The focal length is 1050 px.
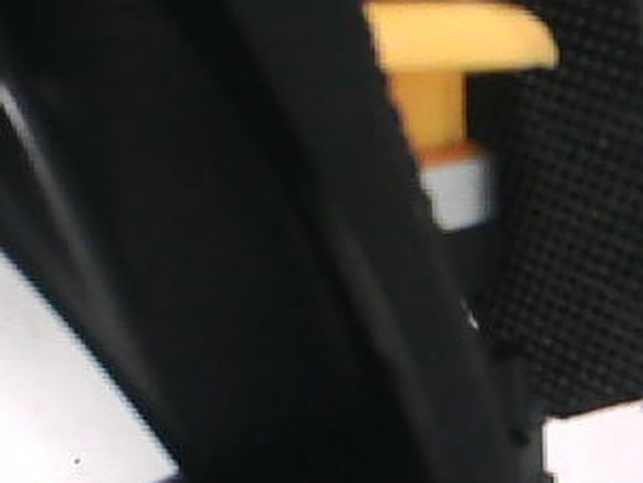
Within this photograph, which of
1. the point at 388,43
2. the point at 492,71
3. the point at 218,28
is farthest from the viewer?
the point at 492,71

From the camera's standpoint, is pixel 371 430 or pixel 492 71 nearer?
pixel 371 430

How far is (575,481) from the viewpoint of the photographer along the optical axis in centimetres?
54.7

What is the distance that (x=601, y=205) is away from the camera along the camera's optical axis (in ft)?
0.418

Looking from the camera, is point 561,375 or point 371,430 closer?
point 371,430

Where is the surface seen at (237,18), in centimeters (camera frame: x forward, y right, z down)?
(6.1, -0.5, -1.3)

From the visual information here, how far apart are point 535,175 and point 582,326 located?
21mm

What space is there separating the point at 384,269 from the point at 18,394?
14.53 inches

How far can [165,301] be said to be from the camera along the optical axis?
0.245 feet

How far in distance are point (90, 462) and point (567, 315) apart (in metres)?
0.311

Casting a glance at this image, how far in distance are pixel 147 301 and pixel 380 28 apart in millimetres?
45

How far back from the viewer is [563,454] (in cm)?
55.4

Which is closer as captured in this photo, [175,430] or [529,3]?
[175,430]

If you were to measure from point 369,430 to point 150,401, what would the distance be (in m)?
0.018

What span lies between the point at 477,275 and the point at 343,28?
7.8 centimetres

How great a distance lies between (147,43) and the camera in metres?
0.064

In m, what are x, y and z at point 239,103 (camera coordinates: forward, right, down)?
(0.063, -0.005, -0.008)

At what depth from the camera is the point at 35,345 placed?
16.86 inches

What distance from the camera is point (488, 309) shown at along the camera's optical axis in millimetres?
142

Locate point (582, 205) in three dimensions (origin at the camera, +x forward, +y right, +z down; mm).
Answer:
(129, 32, -4)

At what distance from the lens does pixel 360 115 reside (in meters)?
0.065

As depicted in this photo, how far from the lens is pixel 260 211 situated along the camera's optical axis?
0.067 m

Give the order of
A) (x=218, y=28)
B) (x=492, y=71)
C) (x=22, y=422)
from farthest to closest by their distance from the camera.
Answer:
(x=22, y=422) → (x=492, y=71) → (x=218, y=28)
